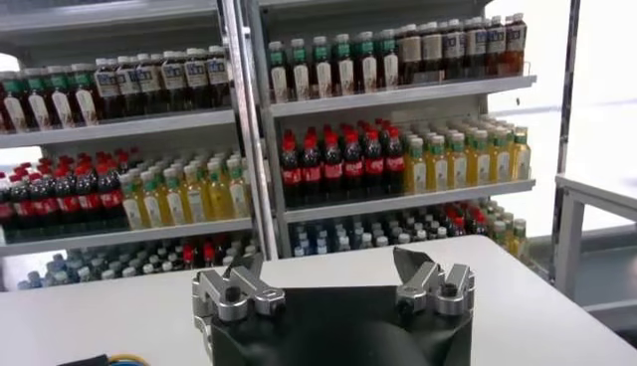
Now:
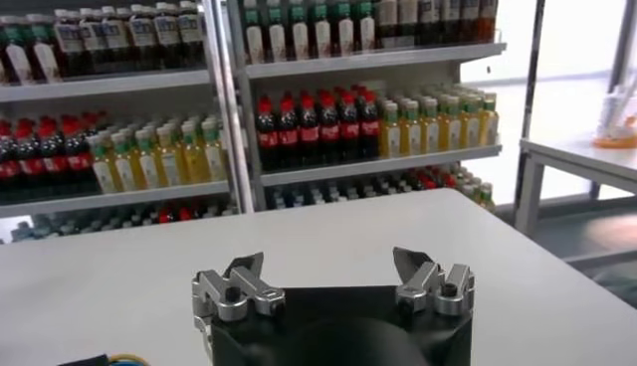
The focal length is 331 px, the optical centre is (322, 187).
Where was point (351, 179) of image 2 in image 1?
[376, 215]
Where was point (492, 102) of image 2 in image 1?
[523, 136]
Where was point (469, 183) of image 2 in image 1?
[500, 218]
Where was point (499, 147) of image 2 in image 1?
[532, 182]
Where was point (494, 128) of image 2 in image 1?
[526, 162]
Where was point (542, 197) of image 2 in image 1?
[585, 230]
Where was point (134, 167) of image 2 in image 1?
[162, 204]
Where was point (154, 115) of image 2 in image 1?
[183, 152]
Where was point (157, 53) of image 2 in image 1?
[186, 95]
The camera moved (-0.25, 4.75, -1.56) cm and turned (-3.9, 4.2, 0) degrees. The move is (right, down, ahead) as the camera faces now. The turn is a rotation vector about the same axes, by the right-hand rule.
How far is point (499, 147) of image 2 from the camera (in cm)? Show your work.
In image 1: (532, 182)
Lens distortion: small
Corrected for the turn = (532, 182) rotated by (3.9, -4.2, 0) degrees = (500, 160)
Disparity in y = 160 - 147 = 13 px
Pixels from centre = 160 - 187 = -27 px
Depth = (focal length × move down - pixels from centre × move ahead) / disparity = (331 × 4.75 - (-27) × (-1.56)) / 13 = (1572.25 - 42.12) / 13 = 1530.13 / 13 = 117.7 cm
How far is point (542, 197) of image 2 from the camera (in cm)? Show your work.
In image 1: (585, 230)
Lens distortion: small
Corrected for the turn = (585, 230) rotated by (3.9, -4.2, 0) degrees = (546, 206)
Disparity in y = 206 - 197 = 9 px, too small to triangulate
Depth ≈ 209.2 cm
